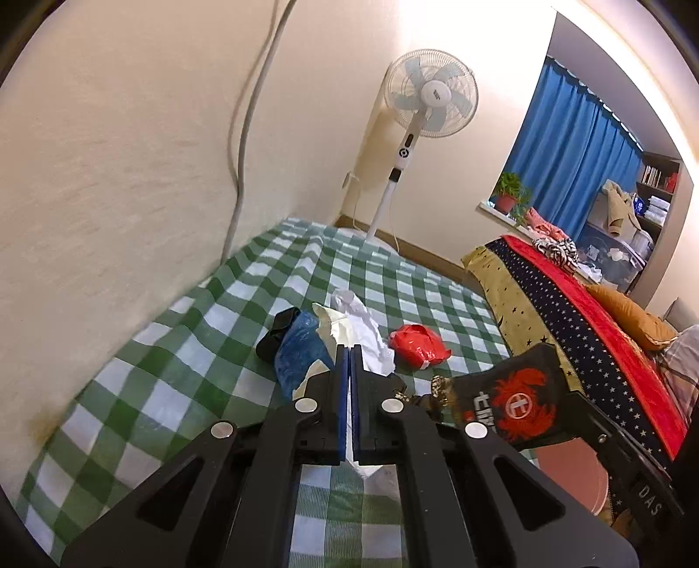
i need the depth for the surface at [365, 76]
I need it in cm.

About 62 cm.

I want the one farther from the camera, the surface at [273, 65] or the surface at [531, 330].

The surface at [531, 330].

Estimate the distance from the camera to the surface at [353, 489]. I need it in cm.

About 16 cm.

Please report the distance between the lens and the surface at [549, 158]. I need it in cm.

About 164 cm.

